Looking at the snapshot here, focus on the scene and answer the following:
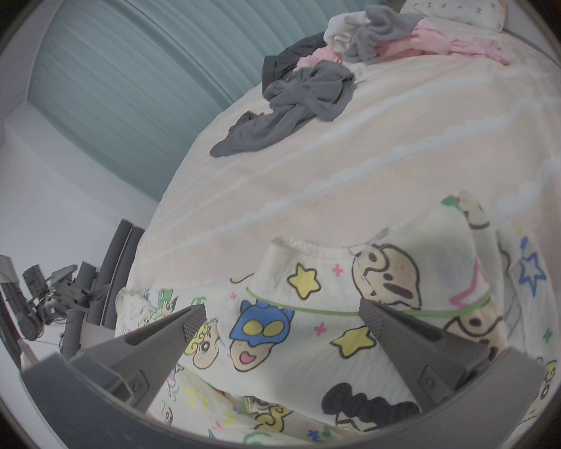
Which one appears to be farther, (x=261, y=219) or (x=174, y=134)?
(x=174, y=134)

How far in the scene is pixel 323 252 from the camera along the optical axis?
11.7 cm

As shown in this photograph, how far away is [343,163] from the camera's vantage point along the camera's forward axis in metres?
0.146

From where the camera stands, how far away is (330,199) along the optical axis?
5.35 inches

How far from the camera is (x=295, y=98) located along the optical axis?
0.199 metres

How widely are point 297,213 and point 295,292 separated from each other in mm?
71

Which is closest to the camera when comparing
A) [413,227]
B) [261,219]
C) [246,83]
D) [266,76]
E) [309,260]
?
[413,227]

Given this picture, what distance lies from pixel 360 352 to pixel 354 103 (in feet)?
0.886

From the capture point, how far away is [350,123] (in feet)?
0.550

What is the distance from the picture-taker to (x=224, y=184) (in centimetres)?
27.8

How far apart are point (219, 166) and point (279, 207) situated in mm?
250

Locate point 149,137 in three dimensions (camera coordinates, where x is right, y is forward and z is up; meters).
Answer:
(-1.321, 1.244, 0.878)

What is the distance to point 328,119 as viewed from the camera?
198 mm

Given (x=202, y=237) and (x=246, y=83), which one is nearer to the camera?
(x=202, y=237)

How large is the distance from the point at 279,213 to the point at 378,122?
14.5cm

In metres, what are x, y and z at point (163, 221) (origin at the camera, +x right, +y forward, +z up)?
(-0.363, 0.443, 0.010)

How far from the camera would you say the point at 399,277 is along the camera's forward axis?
0.262 ft

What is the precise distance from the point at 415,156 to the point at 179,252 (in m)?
0.350

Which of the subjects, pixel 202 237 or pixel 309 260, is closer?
pixel 309 260

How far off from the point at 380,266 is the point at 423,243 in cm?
3.0

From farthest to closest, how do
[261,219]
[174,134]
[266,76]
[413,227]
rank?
[174,134], [266,76], [261,219], [413,227]

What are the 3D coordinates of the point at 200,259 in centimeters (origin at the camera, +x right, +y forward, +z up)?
(-11.0, 21.0, -4.9)

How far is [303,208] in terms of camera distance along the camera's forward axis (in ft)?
0.490
